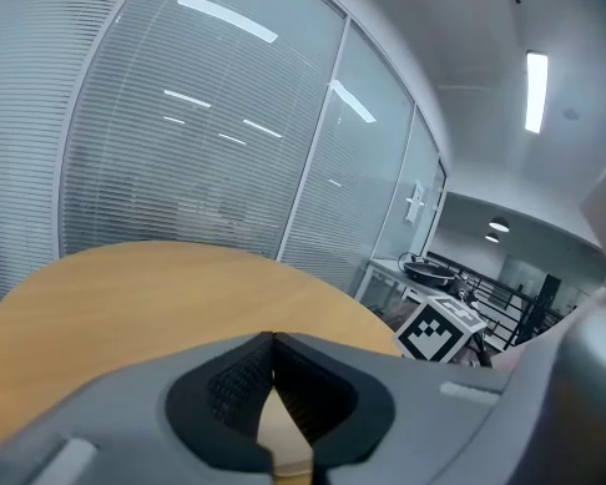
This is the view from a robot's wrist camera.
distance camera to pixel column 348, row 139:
112.0 centimeters
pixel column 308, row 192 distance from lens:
106.3 centimeters
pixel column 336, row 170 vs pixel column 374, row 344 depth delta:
68.3 centimeters
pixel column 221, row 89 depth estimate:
59.6 centimeters
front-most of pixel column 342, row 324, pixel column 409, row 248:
Pixel column 342, row 324
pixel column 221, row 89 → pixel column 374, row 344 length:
104.6 centimeters
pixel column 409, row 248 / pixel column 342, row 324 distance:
248.8 centimeters
